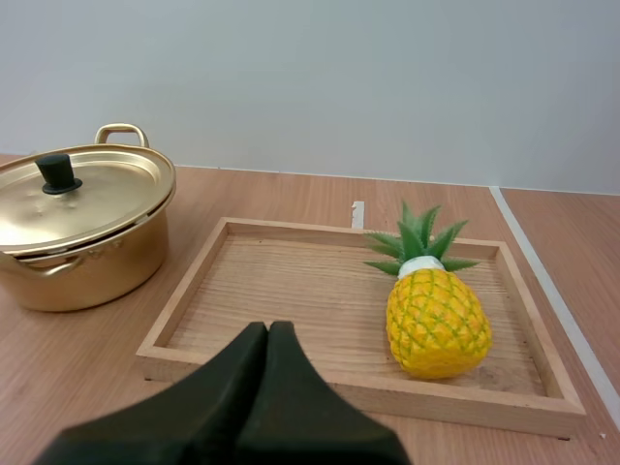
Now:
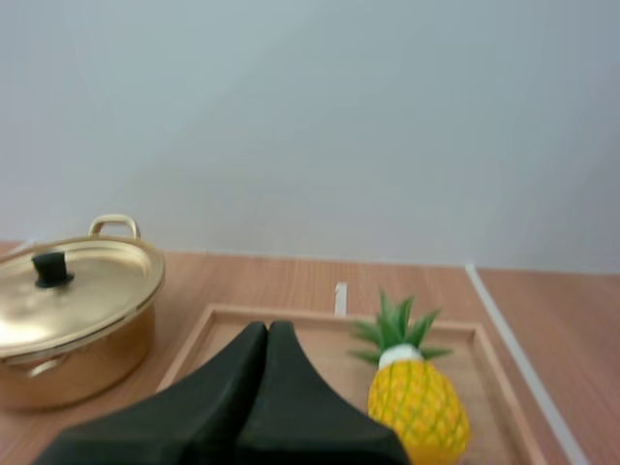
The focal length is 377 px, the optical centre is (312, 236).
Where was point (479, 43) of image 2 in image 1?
out of view
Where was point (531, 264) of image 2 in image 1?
[561, 186]
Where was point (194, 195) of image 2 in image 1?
[203, 105]
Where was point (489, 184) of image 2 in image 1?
[526, 94]
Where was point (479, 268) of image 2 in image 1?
[503, 190]
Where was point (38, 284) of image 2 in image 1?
[45, 190]
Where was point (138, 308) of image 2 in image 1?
[149, 214]
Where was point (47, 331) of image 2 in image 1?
[59, 234]
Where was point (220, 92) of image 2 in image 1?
out of view
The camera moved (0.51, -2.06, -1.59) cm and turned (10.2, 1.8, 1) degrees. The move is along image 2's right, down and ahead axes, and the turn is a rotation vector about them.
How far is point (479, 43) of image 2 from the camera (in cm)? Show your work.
Match in image 1: out of view, so can't triangulate
Depth by eye ~ 37.0 cm
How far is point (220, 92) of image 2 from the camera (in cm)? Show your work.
Match in image 1: out of view, so can't triangulate
Depth by eye ~ 41.7 cm
